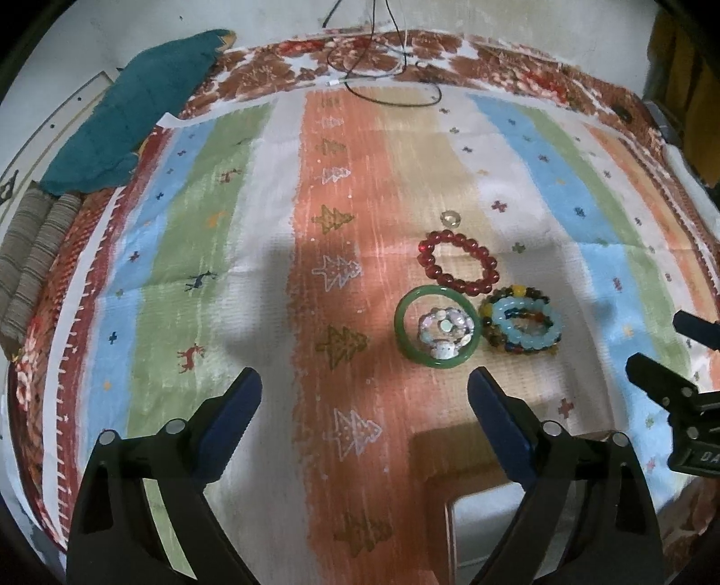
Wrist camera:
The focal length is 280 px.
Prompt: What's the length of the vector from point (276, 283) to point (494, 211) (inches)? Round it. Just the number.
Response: 10

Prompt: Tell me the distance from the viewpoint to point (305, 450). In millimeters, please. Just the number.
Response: 175

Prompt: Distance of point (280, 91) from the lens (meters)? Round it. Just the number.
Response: 0.43

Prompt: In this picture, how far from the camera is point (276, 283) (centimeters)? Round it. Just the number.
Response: 24

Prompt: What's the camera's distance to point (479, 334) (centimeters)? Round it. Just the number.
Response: 22

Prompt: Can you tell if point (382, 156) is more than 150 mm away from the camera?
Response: yes

